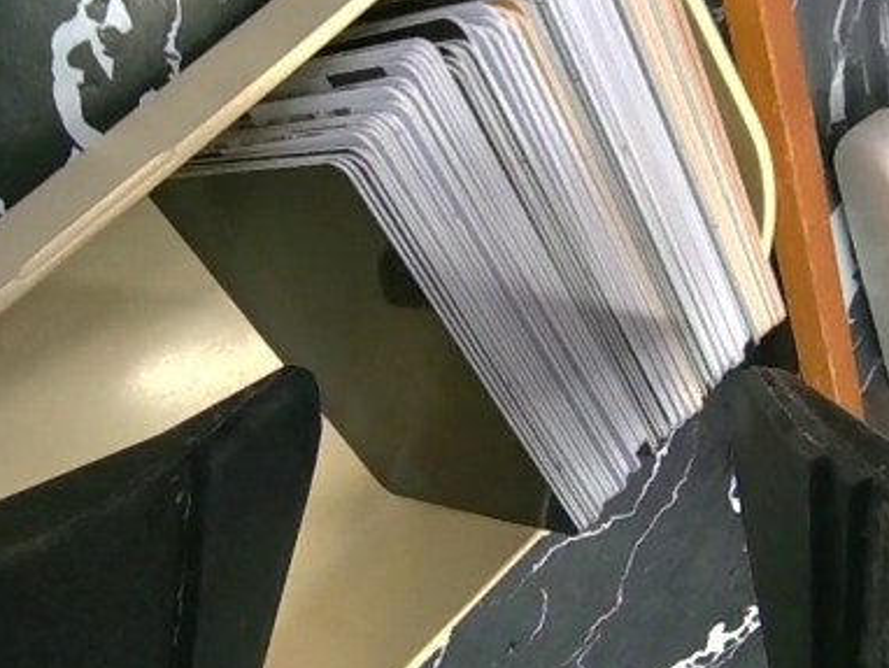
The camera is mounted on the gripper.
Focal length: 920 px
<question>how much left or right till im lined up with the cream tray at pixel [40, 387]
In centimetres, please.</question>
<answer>Left: 8.6 cm</answer>
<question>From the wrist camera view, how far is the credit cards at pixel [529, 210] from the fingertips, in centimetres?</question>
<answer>2.9 cm</answer>
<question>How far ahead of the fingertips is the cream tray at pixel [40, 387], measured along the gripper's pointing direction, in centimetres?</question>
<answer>0.6 cm</answer>
